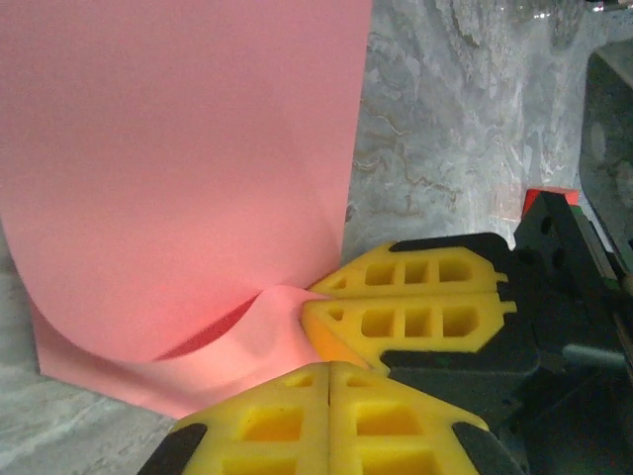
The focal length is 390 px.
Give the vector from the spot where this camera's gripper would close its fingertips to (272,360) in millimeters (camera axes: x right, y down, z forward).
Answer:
(-17, 5, 35)

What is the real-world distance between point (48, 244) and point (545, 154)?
382mm

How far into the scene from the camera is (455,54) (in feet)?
0.598

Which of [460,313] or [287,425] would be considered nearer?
[287,425]

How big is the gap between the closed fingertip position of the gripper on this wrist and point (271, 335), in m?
0.039

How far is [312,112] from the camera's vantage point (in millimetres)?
122

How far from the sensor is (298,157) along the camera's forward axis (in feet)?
0.402

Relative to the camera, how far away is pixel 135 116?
8.3 centimetres

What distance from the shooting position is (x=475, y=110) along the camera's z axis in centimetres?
21.4

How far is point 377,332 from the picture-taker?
123mm

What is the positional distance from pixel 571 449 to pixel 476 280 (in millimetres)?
51

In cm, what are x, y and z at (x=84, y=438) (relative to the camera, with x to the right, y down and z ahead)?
(-5.7, 4.8, 9.2)

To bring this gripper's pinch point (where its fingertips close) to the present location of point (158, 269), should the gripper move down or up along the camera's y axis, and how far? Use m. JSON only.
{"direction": "up", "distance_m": 0.027}

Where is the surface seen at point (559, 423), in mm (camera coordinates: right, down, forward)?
(67, 52, 108)

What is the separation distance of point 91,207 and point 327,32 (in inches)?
3.35

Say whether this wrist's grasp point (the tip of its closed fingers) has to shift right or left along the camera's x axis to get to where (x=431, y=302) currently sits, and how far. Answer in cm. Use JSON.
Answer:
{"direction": "right", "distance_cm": 3.2}

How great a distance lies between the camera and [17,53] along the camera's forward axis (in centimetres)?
6.7

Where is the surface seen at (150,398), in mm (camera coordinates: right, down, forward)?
(-46, 43, 103)

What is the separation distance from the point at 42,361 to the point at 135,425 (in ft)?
0.106

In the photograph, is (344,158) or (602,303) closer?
(602,303)

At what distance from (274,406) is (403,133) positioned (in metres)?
0.128

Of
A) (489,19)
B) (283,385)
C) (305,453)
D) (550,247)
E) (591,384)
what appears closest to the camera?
(305,453)

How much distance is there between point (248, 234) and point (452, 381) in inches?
2.73

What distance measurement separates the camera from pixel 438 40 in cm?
16.8

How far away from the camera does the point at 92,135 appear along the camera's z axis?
3.07 inches

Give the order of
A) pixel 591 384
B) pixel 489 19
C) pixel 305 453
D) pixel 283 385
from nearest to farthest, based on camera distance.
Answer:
1. pixel 305 453
2. pixel 283 385
3. pixel 591 384
4. pixel 489 19

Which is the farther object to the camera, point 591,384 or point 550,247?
point 550,247
